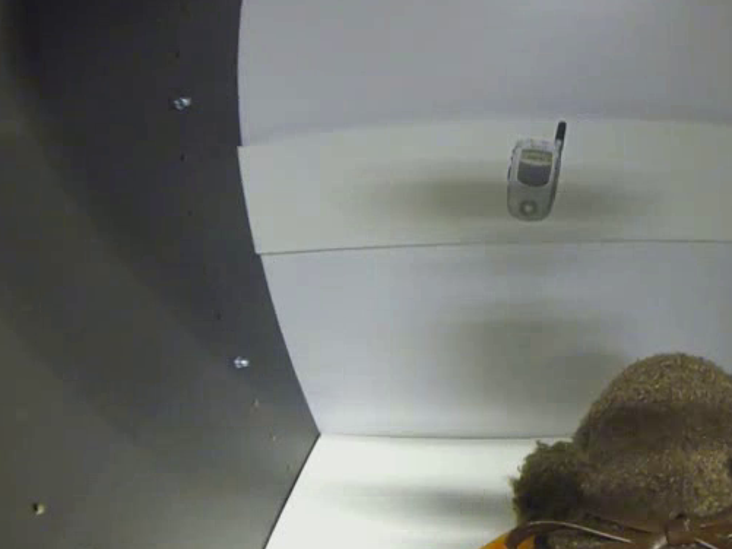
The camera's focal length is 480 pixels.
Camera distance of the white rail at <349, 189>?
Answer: 10.1 inches
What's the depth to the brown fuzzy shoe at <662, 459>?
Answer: 3.9 inches
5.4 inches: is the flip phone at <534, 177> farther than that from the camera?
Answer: Yes
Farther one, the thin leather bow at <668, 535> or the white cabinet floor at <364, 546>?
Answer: The white cabinet floor
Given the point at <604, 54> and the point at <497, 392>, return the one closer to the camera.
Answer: The point at <604, 54>
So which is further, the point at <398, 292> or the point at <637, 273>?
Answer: The point at <398, 292>
